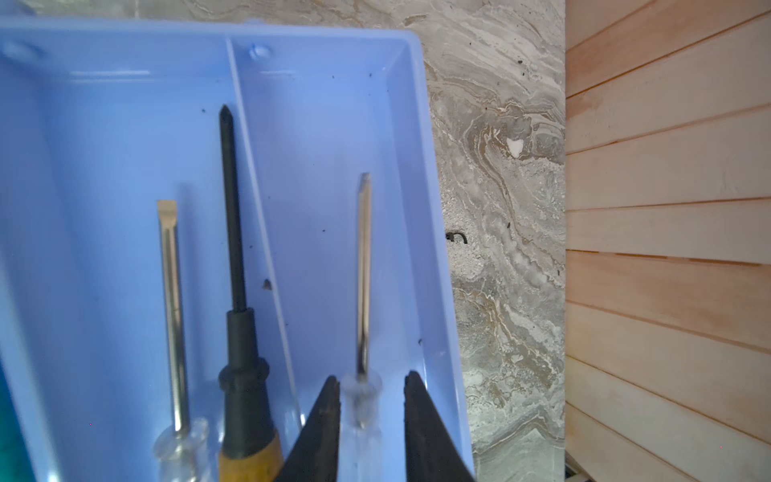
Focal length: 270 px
left/right distance from the fingertips to the black-shafted screwdriver at pixel column 238, row 292
Answer in centimeters. A rough figure will do. Answer in a sentence. Answer: To line the gripper up with the black-shafted screwdriver at pixel column 238, row 292, it needs to move 4 cm to the left.
Q: in the end effector's frame, how should the end effector translate to align with the flat-blade screwdriver at pixel column 173, row 292 (centimeters)? A rough figure will do. Answer in a sentence. Answer: Aligning the claw with the flat-blade screwdriver at pixel column 173, row 292 in the gripper's own frame takes 6 cm to the left and 3 cm up.
